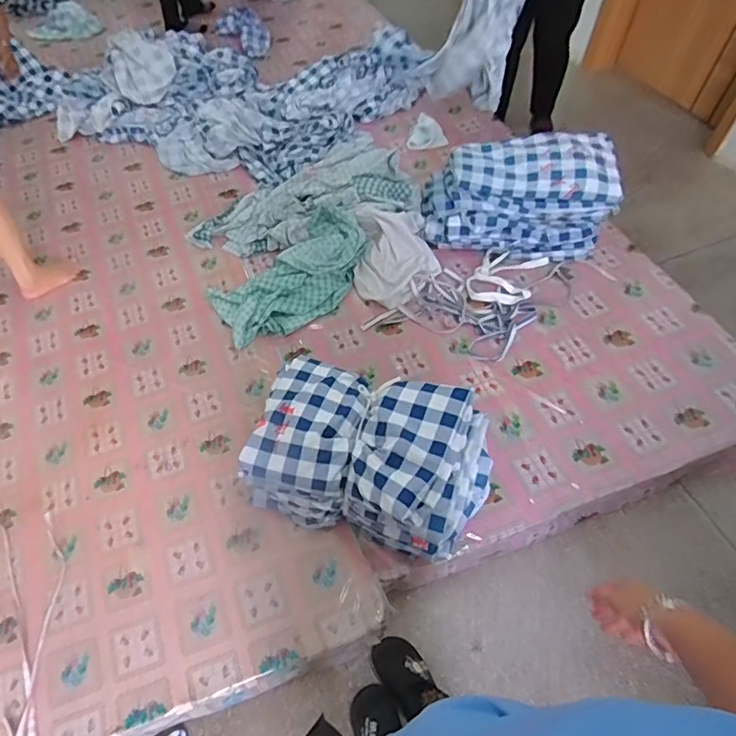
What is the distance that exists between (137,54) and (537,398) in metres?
2.14

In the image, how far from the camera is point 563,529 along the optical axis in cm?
138.2

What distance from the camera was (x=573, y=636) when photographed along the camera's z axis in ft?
4.17

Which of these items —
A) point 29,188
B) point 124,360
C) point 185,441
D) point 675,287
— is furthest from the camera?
point 29,188

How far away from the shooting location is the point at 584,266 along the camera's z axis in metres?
1.72

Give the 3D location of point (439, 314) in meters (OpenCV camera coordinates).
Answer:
(0.208, -0.155, 1.589)

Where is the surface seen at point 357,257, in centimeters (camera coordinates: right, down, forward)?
(-4.4, -35.1, 167.0)

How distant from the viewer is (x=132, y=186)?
200.0cm

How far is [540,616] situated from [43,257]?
2011 mm

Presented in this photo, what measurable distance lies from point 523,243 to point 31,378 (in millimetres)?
1620

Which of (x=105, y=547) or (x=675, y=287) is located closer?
(x=105, y=547)

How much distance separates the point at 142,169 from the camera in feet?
6.77

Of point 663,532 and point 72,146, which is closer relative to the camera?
point 663,532

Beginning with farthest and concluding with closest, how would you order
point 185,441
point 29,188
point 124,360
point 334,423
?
point 29,188, point 124,360, point 185,441, point 334,423

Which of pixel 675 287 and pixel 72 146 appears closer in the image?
pixel 675 287

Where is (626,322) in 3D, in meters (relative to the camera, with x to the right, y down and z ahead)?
(0.752, -0.124, 1.603)

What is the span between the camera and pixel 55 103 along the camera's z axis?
2275 millimetres

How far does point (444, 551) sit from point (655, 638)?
600 mm

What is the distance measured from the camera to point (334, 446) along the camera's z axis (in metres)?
1.08

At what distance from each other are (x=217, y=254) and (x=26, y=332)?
686mm

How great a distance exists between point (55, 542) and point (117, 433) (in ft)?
1.07

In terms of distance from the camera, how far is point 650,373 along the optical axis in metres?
1.48

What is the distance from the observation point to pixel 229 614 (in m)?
1.07
